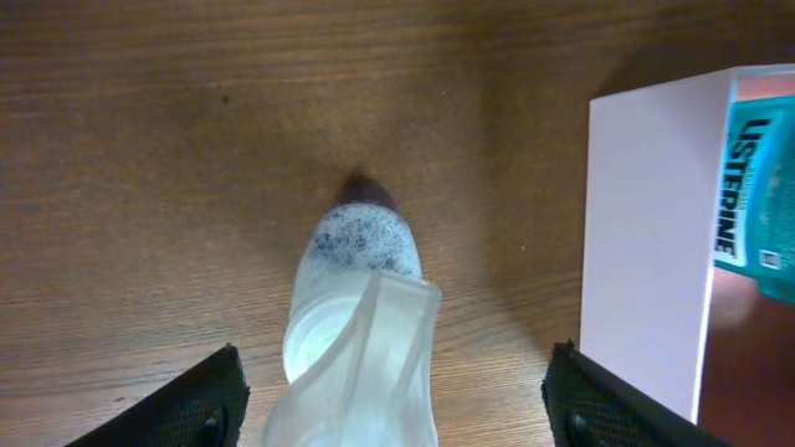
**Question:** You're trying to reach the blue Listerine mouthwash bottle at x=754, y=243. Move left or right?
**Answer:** Right, no doubt.

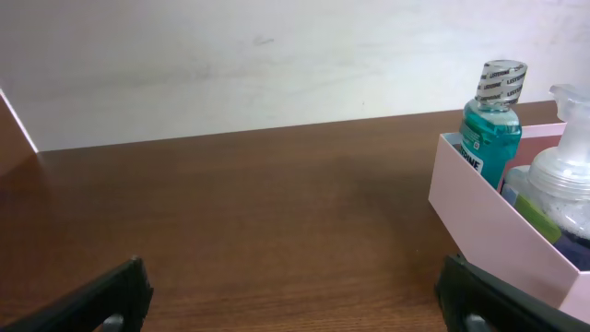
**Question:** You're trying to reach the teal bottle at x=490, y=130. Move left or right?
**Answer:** Right, no doubt.

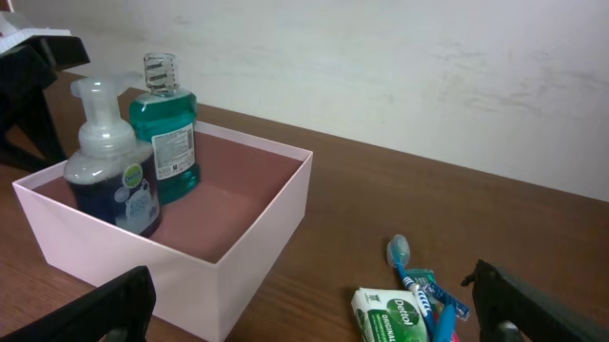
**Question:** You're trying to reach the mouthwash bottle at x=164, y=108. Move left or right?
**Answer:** Left, no doubt.

